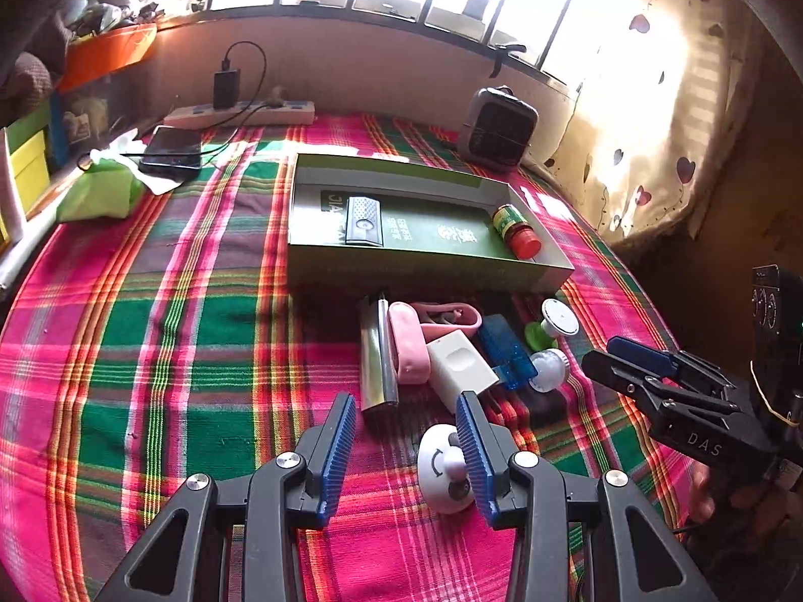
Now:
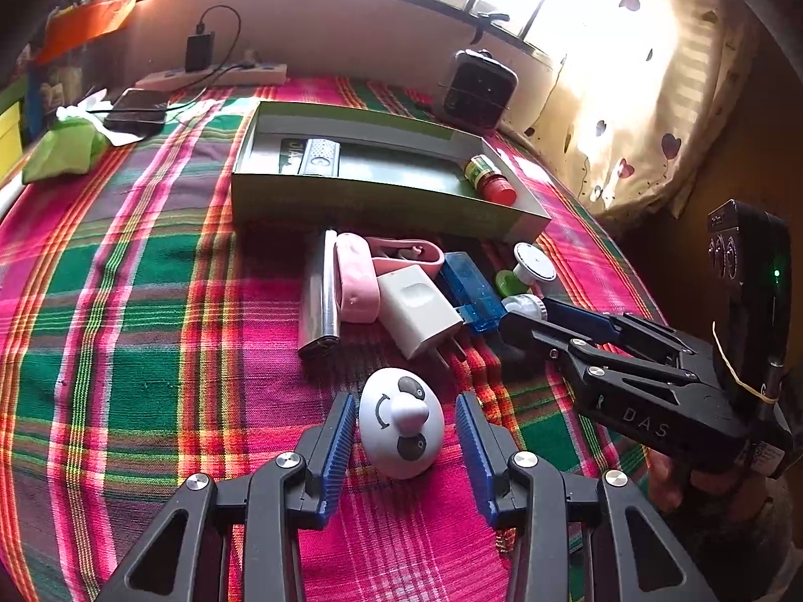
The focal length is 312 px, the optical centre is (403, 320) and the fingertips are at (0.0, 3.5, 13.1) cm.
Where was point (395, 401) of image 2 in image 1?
[447, 454]
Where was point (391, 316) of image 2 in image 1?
[438, 378]
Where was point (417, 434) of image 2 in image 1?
[464, 479]
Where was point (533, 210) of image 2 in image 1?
[558, 262]
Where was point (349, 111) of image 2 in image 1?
[383, 163]
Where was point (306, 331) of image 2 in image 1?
[368, 394]
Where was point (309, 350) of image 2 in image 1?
[372, 411]
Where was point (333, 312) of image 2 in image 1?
[392, 378]
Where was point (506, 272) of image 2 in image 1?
[534, 325]
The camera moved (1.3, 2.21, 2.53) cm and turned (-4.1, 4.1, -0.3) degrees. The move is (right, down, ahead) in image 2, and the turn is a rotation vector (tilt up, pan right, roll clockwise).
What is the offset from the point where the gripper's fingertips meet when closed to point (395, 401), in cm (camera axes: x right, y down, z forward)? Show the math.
Match in image 1: (447, 454)
Lens distortion: too large to triangulate
Depth by eye: about 11.3 cm
Right of the camera = (x - centre x) * depth / focal length = (395 - 403) * 11.3 / 312 = -0.3 cm
Down from the camera = (y - centre y) * depth / focal length = (401 - 320) * 11.3 / 312 = 2.9 cm
From the fingertips = (right, down, depth) - fingertips = (-0.3, 2.9, 11.3) - (0.0, 3.5, 13.1) = (-0.3, -0.6, -1.8) cm
Between the fingers? yes
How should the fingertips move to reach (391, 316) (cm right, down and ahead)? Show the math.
Match in image 1: (438, 378)
Lens distortion: small
Corrected for the turn = (438, 378) rotated by (4.1, -4.1, 0.3) degrees = (415, 355)
Disparity in y = 355 - 316 = 39 px
Pixels from centre = 355 - 320 = 35 px
Depth = (focal length * move down - pixels from centre * move ahead) / disparity = (312 * 2.21 - 35 * 2.53) / 39 = (689.52 - 88.55) / 39 = 600.97 / 39 = 15.4 cm
Right of the camera = (x - centre x) * depth / focal length = (391 - 403) * 15.4 / 312 = -0.6 cm
Down from the camera = (y - centre y) * depth / focal length = (316 - 320) * 15.4 / 312 = -0.2 cm
From the fingertips = (right, down, depth) - fingertips = (-0.6, -0.2, 15.4) - (0.0, 3.5, 13.1) = (-0.6, -3.7, 2.3) cm
Between the fingers? no
